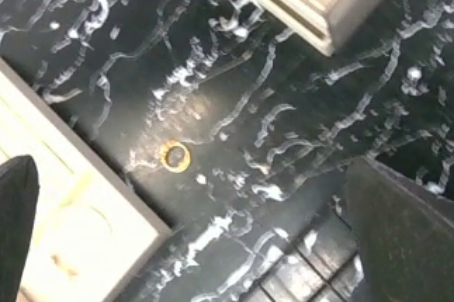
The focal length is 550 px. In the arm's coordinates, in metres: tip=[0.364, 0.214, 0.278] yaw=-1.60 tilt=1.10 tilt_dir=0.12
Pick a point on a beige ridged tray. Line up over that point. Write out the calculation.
Beige ridged tray: at (96, 233)
Spot straight below the gripper: (300, 194)
Gap right in the image ≈ -0.161 m
Gap up in the image ≈ -0.029 m
Image right, in the arm's axes = (cos(yaw), sin(yaw)) = (cos(-1.60), sin(-1.60)) = (-0.029, -1.000)
Image up, in the arm's axes = (-sin(yaw), cos(yaw)) = (1.000, -0.029)
Move = gap right · image right + gap up · image up = -0.161 · (-0.029, -1.000) + (-0.029) · (1.000, -0.029) = (-0.024, 0.162) m
New position = tip + move = (0.364, 0.214) + (-0.024, 0.162) = (0.340, 0.376) m
Distance to move = √((-0.024)² + 0.162²) = 0.164 m
Lined up already (within 0.02 m)? 0.164 ≥ 0.02, so no
